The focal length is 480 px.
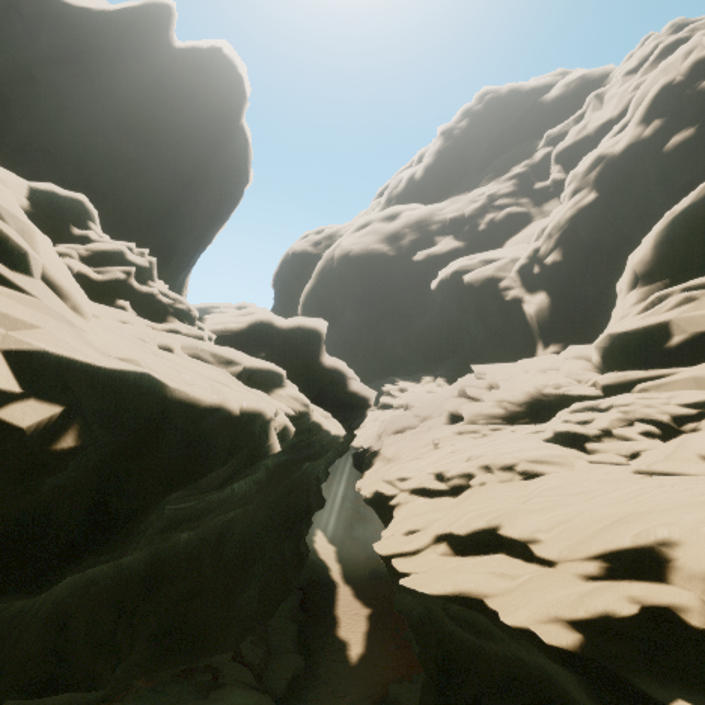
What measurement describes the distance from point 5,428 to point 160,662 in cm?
1667

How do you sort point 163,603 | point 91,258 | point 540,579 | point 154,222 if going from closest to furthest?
1. point 540,579
2. point 91,258
3. point 163,603
4. point 154,222

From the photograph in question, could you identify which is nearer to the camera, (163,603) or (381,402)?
(163,603)

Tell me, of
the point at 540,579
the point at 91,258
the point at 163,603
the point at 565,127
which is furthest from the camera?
the point at 565,127

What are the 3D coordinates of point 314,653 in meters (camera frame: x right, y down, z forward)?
(-2.07, 15.66, 24.50)

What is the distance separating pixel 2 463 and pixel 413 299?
198 ft

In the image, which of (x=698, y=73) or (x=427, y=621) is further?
(x=698, y=73)

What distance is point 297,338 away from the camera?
26424mm

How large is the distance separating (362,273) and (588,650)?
65.7 metres

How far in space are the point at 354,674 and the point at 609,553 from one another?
815 inches

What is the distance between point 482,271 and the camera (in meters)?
48.2

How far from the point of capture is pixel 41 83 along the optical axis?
3081cm

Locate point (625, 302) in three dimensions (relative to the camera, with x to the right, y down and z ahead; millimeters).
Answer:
(12342, -2254, 23387)

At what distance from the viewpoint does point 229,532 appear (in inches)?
581

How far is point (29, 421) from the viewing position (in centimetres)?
330

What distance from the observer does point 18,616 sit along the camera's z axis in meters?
6.49

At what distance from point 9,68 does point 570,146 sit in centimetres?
5733

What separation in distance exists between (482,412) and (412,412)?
42.3 feet

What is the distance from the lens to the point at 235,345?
26.7m

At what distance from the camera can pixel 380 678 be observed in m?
22.5

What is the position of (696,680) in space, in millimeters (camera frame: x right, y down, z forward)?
(3831, 3692, 5684)

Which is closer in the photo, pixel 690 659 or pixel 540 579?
pixel 690 659

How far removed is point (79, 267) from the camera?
10.8 meters
